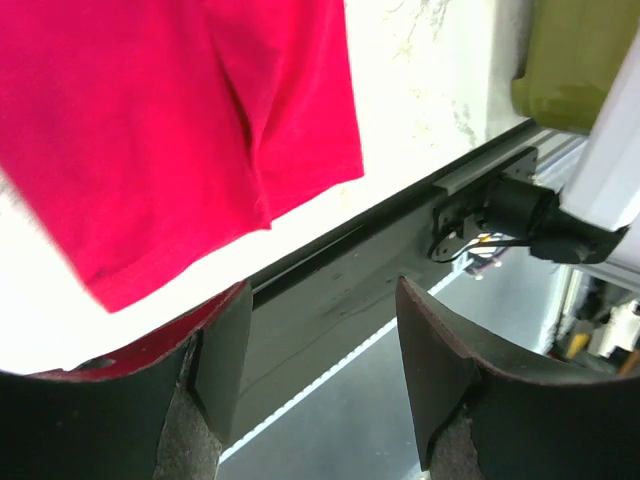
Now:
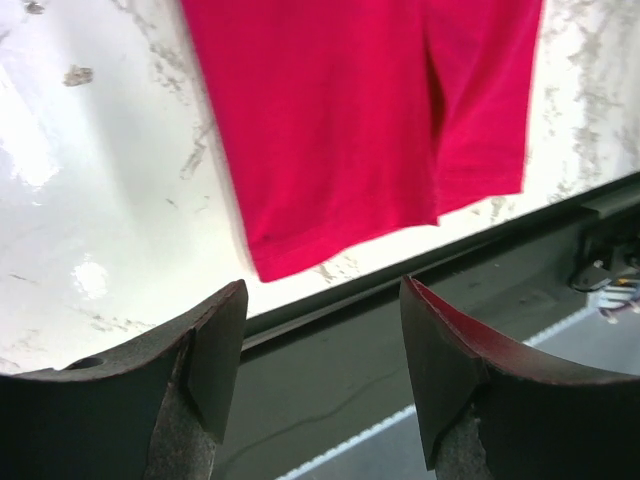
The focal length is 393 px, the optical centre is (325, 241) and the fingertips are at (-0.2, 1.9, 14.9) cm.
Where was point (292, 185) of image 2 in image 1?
[115, 219]
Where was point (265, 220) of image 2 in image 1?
[94, 257]
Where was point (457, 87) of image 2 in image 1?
[260, 101]
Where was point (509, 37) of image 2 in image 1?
[311, 39]
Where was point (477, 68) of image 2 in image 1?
[284, 74]
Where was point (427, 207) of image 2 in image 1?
[257, 215]
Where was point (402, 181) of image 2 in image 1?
[230, 193]
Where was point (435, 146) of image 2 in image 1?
[250, 158]
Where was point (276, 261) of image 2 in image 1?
[118, 291]
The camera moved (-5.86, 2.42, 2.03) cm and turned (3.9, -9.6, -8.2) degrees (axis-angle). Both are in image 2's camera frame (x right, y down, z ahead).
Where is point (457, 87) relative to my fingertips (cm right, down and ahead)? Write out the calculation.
Match in image 1: (260, 101)
Lens distortion: small
Corrected for the turn = (260, 101) rotated by (-3.9, 9.6, 8.2) degrees = (345, 129)
Shift in x = 345 - 457 = -112 px
Pixels from centre = 345 - 325 = 20 px
Depth = (focal length * move right - pixels from centre * move ahead) / shift = (393 * (-5.86) - 20 * 2.03) / (-112) = (-2302.98 - 40.6) / (-112) = -2343.58 / (-112) = 20.9 cm
Right of the camera = (x - centre x) * depth / focal length = (457 - 325) * 20.9 / 393 = 7.0 cm
Down from the camera = (y - centre y) * depth / focal length = (87 - 241) * 20.9 / 393 = -8.2 cm
Offset = (right, down, depth) - fingertips = (7.0, -8.2, 20.9) - (-0.2, 1.9, 14.9) = (7.2, -10.1, 6.0) cm
Between the fingers? no
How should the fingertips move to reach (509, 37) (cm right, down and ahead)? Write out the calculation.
Match in image 1: (311, 39)
Lens distortion: small
Corrected for the turn = (311, 39) rotated by (-3.9, 9.6, 8.2) degrees = (403, 74)
Shift in x = 403 - 509 = -106 px
Pixels from centre = 403 - 325 = 78 px
Depth = (focal length * move right - pixels from centre * move ahead) / shift = (393 * (-5.86) - 78 * 2.03) / (-106) = (-2302.98 - 158.34) / (-106) = -2461.32 / (-106) = 23.2 cm
Right of the camera: about 11.0 cm
Down from the camera: about -12.2 cm
Offset = (right, down, depth) - fingertips = (11.0, -12.2, 23.2) - (-0.2, 1.9, 14.9) = (11.2, -14.1, 8.3) cm
Between the fingers? no
